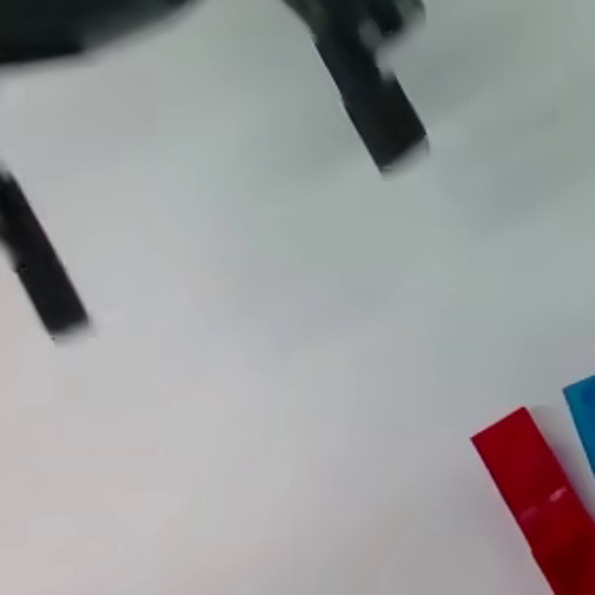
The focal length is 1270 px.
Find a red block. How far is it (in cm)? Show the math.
Position in the image: (574, 555)
Edge pixels: (522, 527), (574, 496)
Span in the image = sqrt((574 - 522)^2 + (527 - 496)^2) = 61 px
Real span: about 1.4 cm
Distance from the camera = focal length * real span / span in the image = 1270 * 1.4 / 61 = 29.1 cm
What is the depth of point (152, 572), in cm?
33.1
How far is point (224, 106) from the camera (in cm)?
45.4
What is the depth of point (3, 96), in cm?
50.8
